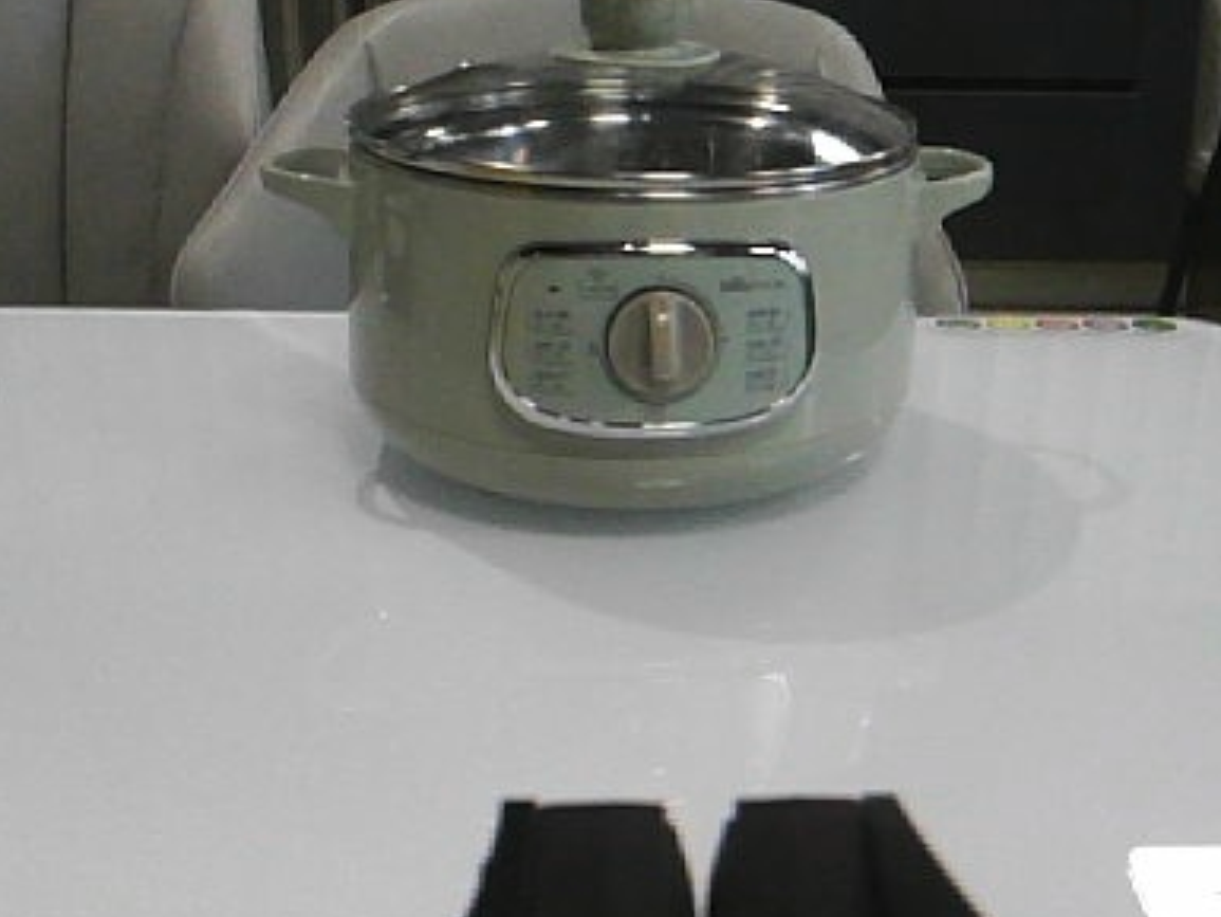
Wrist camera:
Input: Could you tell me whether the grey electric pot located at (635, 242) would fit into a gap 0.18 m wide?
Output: No
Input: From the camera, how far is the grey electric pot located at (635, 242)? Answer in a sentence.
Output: The estimated depth of the grey electric pot located at (635, 242) from the camera is 0.557 m.
